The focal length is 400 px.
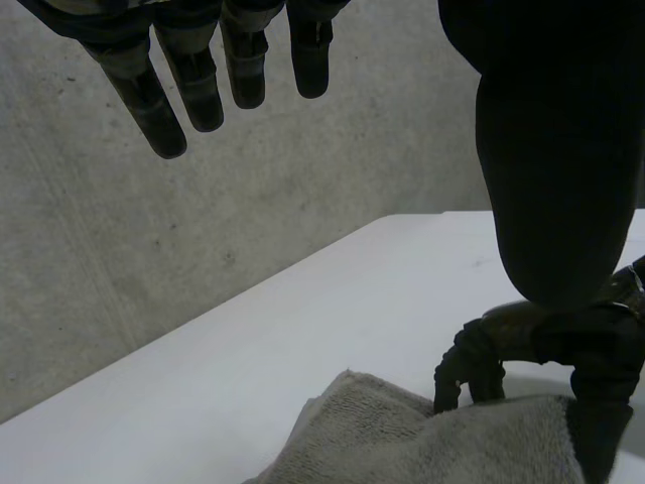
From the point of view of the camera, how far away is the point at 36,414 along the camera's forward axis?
54.4cm

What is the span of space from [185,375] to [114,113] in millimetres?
420

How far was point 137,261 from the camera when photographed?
0.655 meters

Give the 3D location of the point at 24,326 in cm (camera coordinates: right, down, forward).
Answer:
(-42.9, 11.6, 56.2)

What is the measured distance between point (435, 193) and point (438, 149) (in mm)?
129

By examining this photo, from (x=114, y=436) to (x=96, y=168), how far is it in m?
0.391

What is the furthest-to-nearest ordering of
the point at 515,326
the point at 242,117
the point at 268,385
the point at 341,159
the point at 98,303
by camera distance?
the point at 341,159, the point at 242,117, the point at 98,303, the point at 268,385, the point at 515,326

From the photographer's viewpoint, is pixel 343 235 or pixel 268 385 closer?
pixel 268 385

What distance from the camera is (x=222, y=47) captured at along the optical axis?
0.724 metres

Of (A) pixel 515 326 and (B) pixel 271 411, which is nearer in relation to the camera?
(A) pixel 515 326

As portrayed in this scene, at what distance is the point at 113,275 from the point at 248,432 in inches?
15.24

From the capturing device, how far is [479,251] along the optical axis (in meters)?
0.628

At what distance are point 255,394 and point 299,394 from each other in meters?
0.056

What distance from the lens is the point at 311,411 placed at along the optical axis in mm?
369

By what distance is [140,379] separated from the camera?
21.76 inches

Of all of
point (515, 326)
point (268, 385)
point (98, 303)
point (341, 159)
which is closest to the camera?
point (515, 326)

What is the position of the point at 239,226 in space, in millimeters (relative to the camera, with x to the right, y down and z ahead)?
(-163, -37, 769)

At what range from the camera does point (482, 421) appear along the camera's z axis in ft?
0.907

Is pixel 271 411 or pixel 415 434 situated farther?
pixel 271 411

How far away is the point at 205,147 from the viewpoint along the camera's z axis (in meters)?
0.718

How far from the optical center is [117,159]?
0.626m

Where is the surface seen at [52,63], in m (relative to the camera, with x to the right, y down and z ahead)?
(-0.391, -0.264, 0.566)
